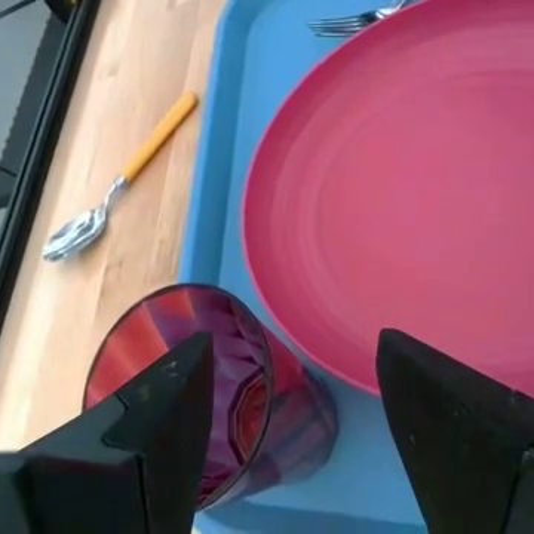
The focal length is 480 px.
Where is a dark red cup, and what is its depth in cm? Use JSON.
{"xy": [273, 432], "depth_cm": 17.6}
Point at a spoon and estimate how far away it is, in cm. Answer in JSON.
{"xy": [82, 229], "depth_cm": 41.3}
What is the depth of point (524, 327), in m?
0.230
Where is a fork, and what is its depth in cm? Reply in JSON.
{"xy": [324, 28], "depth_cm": 38.1}
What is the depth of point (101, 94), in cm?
50.1
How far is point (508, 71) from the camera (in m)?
0.280
